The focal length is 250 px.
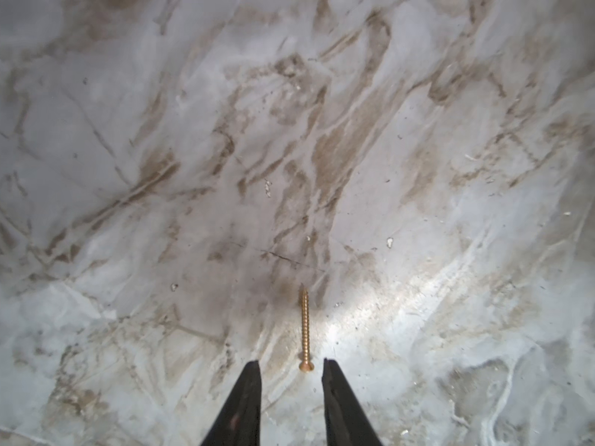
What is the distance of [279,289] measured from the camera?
4.68 inches

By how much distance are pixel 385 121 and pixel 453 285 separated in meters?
0.08

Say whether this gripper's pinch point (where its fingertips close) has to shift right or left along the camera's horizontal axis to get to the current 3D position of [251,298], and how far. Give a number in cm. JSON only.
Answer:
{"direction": "left", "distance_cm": 2.1}

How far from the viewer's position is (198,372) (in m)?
0.13

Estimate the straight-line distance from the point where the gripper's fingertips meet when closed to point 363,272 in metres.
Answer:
0.05

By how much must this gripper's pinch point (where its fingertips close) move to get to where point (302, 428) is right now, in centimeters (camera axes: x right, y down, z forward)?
(0.4, 4.9, 4.0)

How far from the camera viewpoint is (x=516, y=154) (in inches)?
4.19

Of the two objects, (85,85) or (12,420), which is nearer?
(85,85)

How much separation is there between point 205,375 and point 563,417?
188 mm

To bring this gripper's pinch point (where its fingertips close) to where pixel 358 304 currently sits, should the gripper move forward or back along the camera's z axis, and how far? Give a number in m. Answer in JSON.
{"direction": "forward", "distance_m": 0.027}

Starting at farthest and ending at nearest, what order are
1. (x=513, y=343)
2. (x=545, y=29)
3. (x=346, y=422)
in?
1. (x=513, y=343)
2. (x=545, y=29)
3. (x=346, y=422)

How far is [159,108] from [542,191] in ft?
0.54

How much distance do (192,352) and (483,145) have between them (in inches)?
6.33

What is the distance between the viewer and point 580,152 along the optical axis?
0.11 metres

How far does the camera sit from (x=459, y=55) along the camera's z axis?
0.331 feet

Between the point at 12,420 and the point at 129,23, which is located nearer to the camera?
the point at 129,23

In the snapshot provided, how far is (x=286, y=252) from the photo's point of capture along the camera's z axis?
0.380 feet

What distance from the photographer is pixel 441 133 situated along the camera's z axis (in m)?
0.11

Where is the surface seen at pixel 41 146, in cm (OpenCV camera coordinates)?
(-11.2, -3.1, 11.0)

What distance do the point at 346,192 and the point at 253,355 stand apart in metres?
0.09

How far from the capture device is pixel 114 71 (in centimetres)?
10.5

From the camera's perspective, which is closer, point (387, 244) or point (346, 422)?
point (346, 422)

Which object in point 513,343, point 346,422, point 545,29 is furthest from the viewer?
point 513,343

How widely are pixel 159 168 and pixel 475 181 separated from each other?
0.14 meters

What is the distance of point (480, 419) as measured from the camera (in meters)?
0.13

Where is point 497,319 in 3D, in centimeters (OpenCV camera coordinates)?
(9.5, 4.3, 11.9)

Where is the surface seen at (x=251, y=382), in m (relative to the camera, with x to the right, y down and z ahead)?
(-0.015, 0.048, 0.079)
